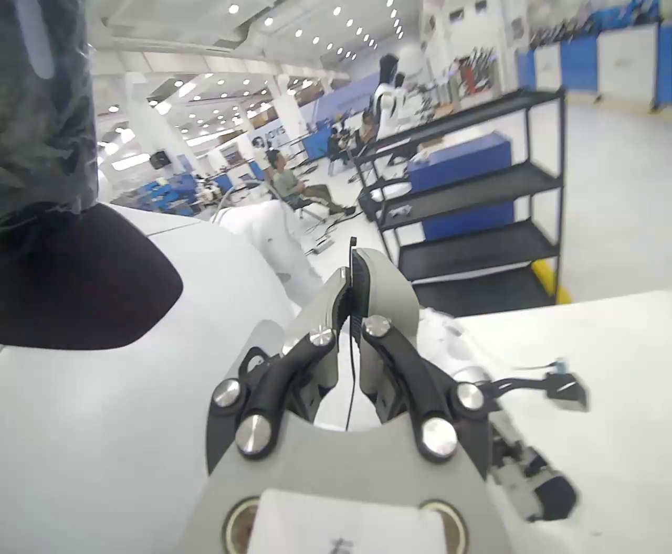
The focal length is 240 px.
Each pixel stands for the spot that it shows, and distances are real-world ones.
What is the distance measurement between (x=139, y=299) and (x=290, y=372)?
7.49 inches

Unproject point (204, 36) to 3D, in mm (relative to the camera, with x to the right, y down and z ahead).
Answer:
(-2322, -3418, 3595)

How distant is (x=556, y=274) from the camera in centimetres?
122.0

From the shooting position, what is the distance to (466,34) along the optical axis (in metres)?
4.24

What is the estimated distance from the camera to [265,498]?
4.8 centimetres

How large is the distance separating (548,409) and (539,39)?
5.60m

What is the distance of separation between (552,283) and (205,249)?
5.615 ft

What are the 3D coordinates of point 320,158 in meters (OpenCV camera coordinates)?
(-0.731, -2.079, 4.847)

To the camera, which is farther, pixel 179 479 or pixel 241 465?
pixel 179 479

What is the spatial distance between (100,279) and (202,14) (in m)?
4.94

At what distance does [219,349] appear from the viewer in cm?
20.3

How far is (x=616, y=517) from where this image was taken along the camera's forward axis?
34.3 cm

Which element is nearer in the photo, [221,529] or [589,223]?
[221,529]

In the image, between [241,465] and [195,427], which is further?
[195,427]

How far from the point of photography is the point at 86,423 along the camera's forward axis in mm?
140

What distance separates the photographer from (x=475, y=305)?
130.5 cm

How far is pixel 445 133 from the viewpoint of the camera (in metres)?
1.01
